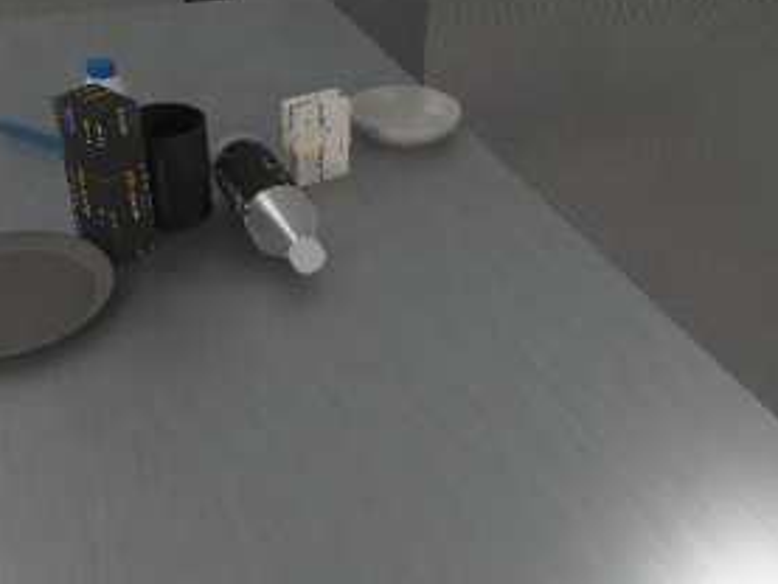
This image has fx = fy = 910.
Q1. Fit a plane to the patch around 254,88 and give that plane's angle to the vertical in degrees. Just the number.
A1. 90

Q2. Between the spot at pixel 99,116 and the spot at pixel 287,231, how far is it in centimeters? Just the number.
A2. 18

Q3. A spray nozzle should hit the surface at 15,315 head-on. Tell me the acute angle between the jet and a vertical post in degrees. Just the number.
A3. 0

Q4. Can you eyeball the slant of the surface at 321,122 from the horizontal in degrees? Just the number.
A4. 89

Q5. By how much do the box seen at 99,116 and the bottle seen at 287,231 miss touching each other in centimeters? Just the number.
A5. 8

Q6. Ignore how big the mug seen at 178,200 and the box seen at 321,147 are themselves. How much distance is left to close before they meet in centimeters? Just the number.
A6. 9

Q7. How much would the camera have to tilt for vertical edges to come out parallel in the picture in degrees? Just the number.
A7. 36

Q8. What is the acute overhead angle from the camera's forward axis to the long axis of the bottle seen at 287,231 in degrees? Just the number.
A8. 27

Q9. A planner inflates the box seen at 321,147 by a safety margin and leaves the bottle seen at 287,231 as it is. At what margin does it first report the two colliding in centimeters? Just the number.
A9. 2

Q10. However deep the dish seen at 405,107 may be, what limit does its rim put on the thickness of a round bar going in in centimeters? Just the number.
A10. 12

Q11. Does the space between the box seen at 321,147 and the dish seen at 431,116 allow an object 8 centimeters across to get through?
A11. nope

